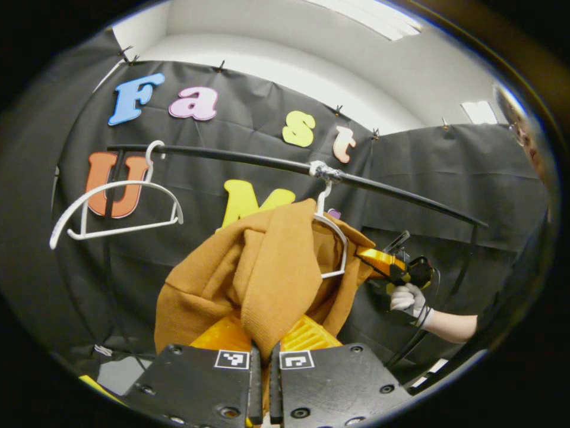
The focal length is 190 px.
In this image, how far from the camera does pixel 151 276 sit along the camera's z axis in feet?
1.911

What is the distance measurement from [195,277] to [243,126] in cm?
78.2

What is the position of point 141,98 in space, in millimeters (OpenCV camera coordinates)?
(-607, -585, 496)

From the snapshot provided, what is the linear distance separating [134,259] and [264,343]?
75.2 centimetres

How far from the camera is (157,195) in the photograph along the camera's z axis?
1.922 feet

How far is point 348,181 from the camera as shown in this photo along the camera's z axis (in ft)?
0.877

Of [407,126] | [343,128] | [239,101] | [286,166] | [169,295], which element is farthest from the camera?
[407,126]

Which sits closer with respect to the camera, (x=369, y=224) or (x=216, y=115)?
(x=216, y=115)

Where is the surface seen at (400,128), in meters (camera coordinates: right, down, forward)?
(1.135, -0.929, 1.408)

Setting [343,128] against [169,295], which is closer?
[169,295]

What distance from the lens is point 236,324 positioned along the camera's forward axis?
0.320 ft

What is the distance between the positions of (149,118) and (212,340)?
87.6cm

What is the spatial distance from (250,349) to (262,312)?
2.6 cm

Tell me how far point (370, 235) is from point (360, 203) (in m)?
0.221

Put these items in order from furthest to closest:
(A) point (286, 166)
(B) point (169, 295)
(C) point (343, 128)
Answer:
(C) point (343, 128) > (A) point (286, 166) > (B) point (169, 295)

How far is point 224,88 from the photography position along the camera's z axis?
2.255ft

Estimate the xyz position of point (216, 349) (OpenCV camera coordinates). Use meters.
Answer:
(-0.029, 0.071, 0.062)

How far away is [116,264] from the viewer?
50.9 centimetres

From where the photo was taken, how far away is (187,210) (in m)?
0.640

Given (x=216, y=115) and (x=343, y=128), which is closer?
(x=216, y=115)

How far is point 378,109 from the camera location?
130.5 cm

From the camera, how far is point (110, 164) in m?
0.475

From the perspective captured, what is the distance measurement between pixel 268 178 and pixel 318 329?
736mm
